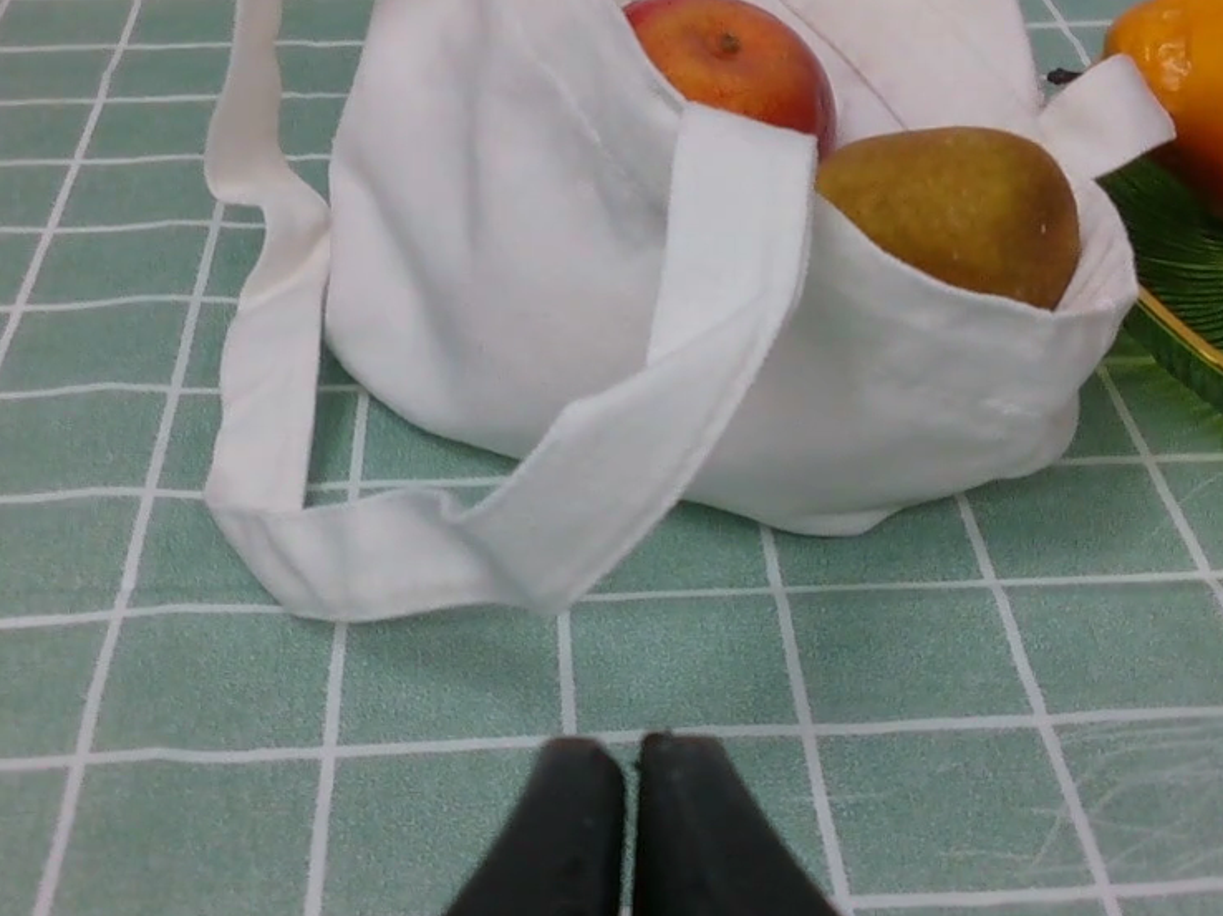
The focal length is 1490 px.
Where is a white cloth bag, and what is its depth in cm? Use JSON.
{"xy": [574, 264], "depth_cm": 31.0}
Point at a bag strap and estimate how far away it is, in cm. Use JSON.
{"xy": [390, 554], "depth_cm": 28.3}
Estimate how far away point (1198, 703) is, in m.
0.30
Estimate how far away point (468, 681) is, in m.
0.31
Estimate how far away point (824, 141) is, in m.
0.37
